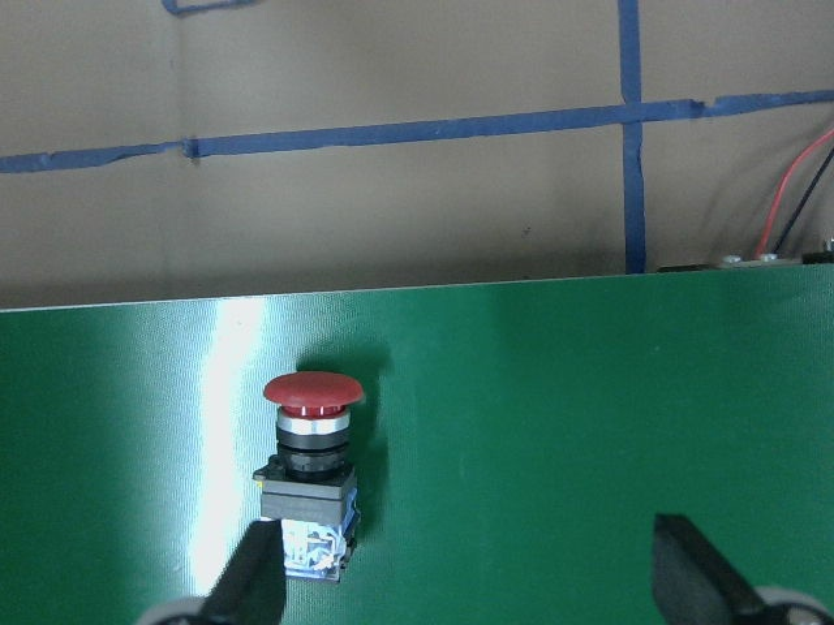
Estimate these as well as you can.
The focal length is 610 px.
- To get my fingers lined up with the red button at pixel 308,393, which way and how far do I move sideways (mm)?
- Left: 57 mm
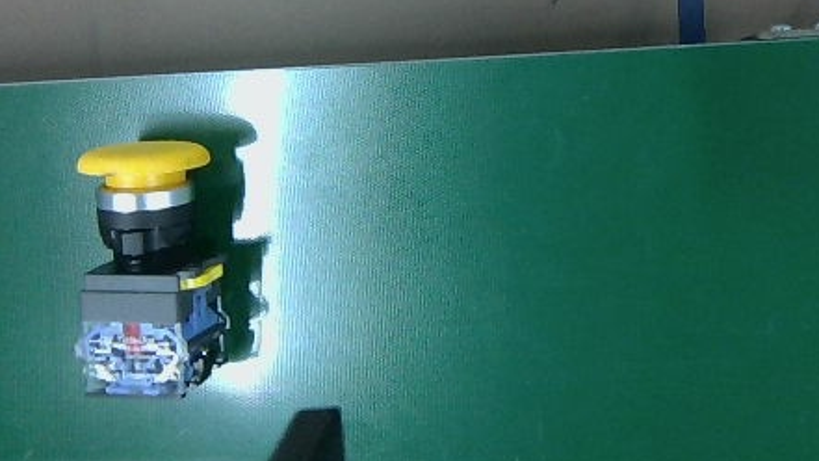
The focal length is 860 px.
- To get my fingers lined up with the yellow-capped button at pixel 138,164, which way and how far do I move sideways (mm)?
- Left: 141 mm
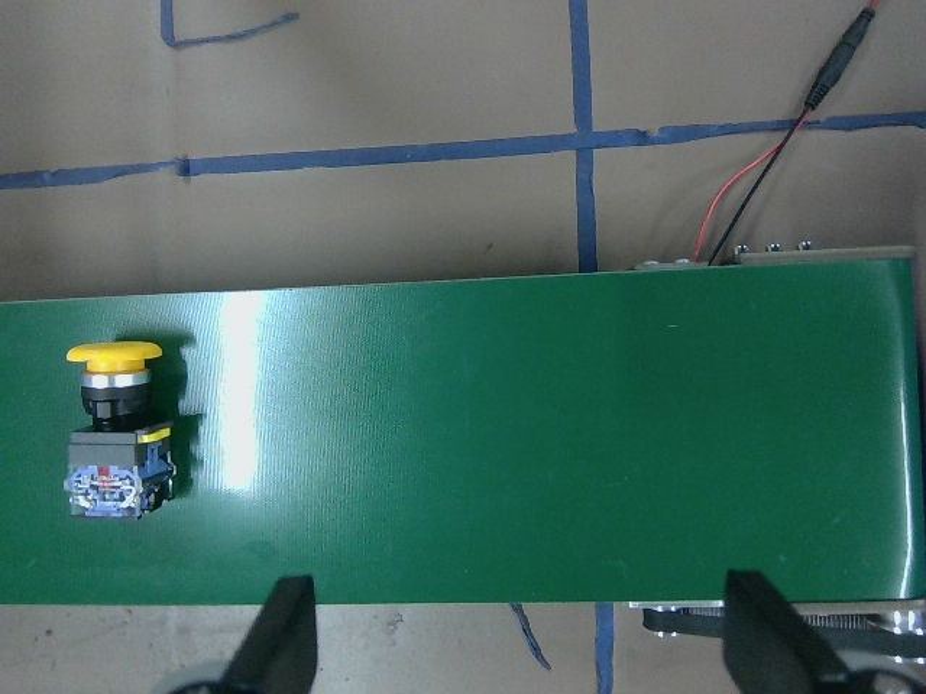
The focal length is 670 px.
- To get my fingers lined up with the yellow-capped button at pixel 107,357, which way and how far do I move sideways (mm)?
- Left: 177 mm
